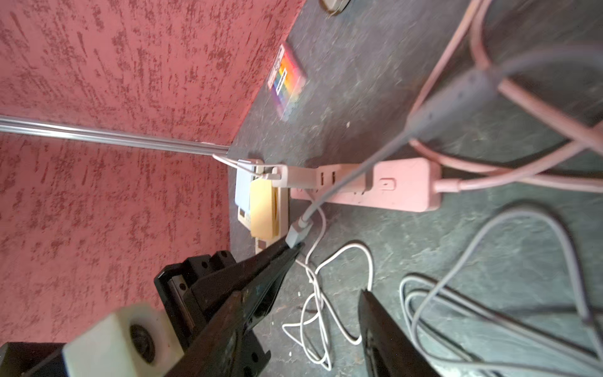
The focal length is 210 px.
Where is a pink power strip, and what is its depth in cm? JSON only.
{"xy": [400, 190], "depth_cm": 19.6}
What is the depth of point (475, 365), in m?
0.17
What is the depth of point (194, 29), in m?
0.46
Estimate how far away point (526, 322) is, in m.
0.14
